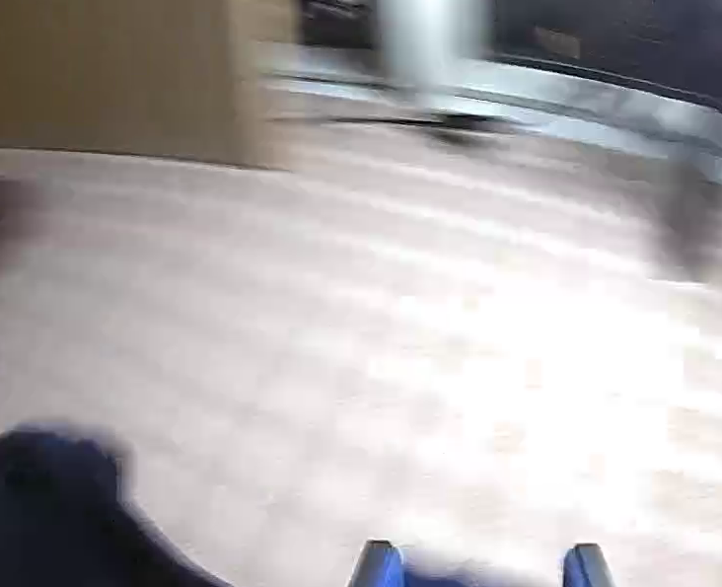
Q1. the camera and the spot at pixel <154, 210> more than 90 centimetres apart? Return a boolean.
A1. False

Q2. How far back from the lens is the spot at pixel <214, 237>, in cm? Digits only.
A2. 43.1

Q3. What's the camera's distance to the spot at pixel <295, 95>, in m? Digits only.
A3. 0.539

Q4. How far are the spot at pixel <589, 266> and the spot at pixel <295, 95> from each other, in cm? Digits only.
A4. 32.3

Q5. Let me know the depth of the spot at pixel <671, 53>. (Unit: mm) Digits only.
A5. 433

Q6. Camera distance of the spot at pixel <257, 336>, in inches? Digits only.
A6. 14.2

